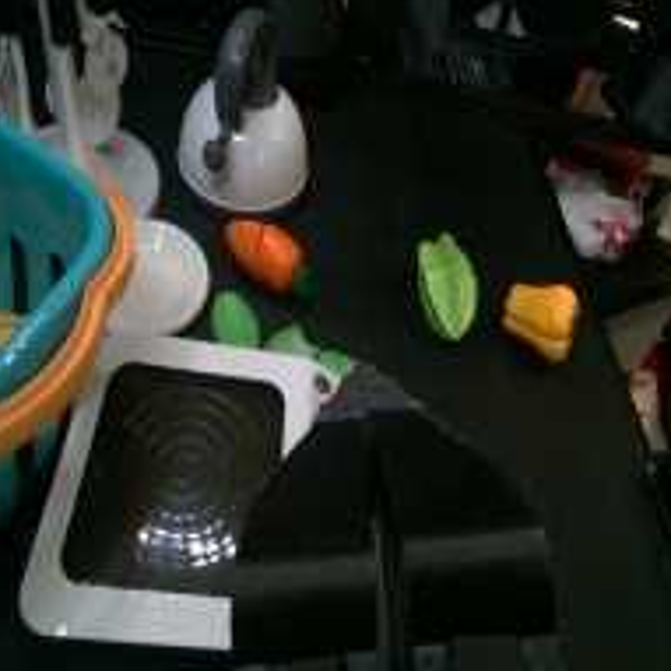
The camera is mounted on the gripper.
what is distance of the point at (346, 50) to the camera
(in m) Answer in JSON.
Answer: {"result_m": 0.642}
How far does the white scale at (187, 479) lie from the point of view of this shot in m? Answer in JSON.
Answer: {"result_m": 0.312}
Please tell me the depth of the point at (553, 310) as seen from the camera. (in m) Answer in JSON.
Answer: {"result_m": 0.425}
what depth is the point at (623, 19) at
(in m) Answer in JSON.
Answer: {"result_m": 0.797}
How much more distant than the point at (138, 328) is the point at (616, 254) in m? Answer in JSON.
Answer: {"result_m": 0.396}
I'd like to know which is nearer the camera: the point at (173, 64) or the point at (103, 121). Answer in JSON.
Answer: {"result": "point at (103, 121)"}
